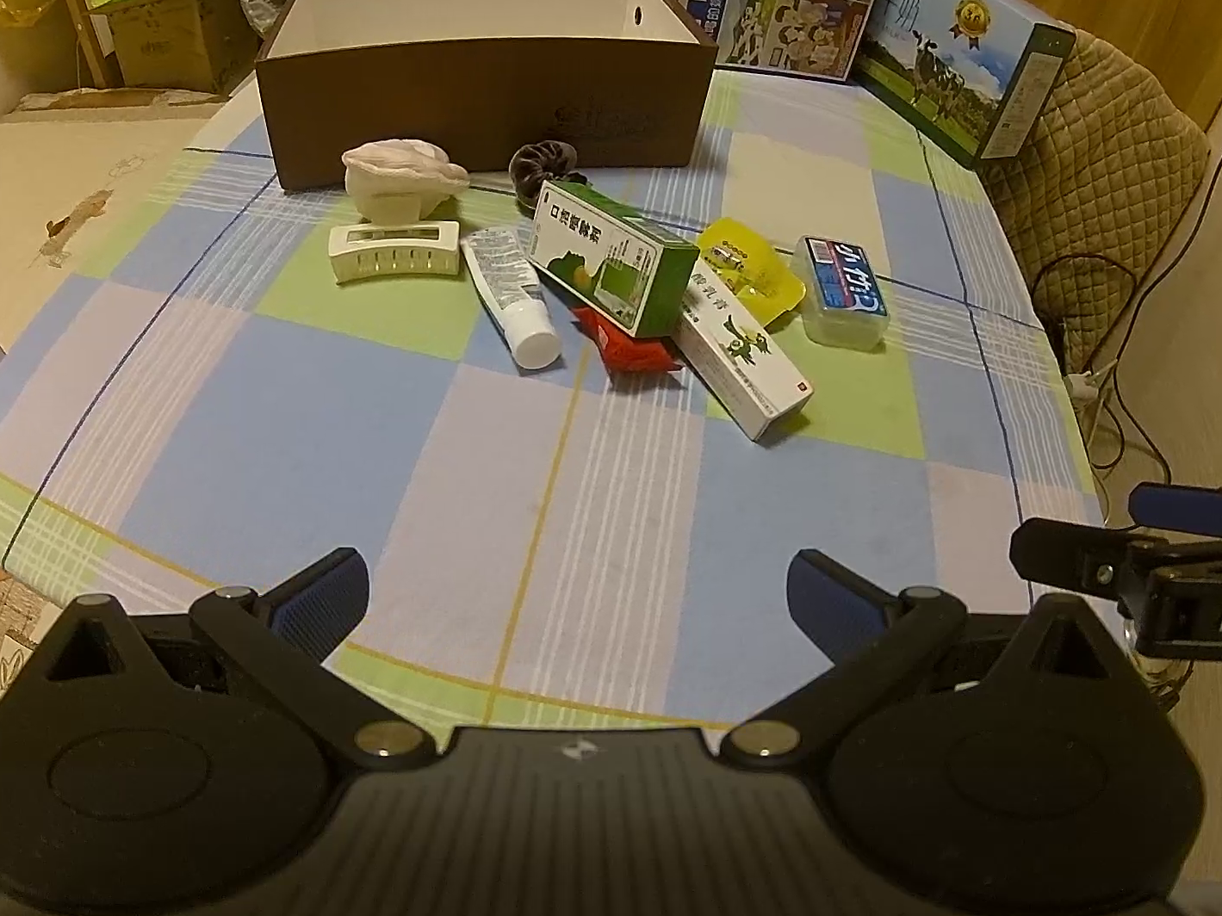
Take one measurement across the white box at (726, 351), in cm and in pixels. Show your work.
Actual size ≈ 4.7 cm
Endpoints: (698, 375), (759, 325)
Apparent size = sqrt((759 - 698)^2 + (375 - 325)^2) = 79 px
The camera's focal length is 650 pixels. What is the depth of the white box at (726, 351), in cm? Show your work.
Depth = focal length * actual size / apparent size = 650 * 4.7 / 79 = 38.7 cm
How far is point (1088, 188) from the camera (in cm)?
68.0
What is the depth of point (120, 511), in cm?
28.3
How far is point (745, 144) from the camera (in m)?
0.559
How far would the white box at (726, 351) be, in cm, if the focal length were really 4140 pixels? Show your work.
Depth = focal length * actual size / apparent size = 4140 * 4.7 / 79 = 246.3 cm
